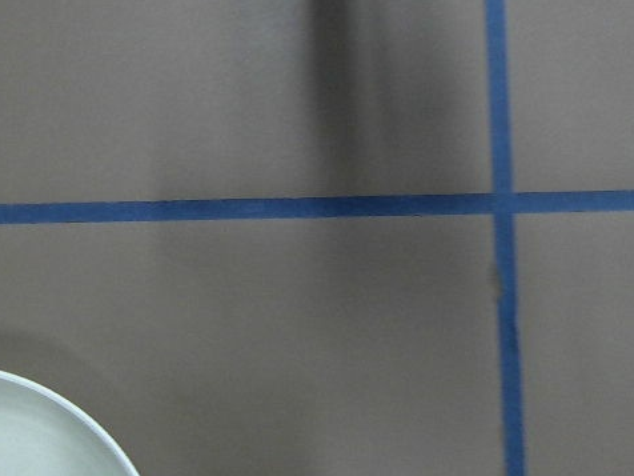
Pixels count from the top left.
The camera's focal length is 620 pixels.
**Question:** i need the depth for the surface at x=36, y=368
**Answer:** 11.8 in

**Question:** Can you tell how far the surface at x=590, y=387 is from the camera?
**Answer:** 11.5 in

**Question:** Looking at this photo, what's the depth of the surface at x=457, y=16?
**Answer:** 11.9 in

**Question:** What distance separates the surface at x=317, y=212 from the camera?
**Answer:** 11.8 in

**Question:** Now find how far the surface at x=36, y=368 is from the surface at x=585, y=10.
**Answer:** 12.5 in

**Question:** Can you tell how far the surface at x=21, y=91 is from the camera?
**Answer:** 12.0 in

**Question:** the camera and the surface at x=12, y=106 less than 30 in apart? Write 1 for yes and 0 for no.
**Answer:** 1

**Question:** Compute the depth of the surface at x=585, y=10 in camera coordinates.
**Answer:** 11.9 in

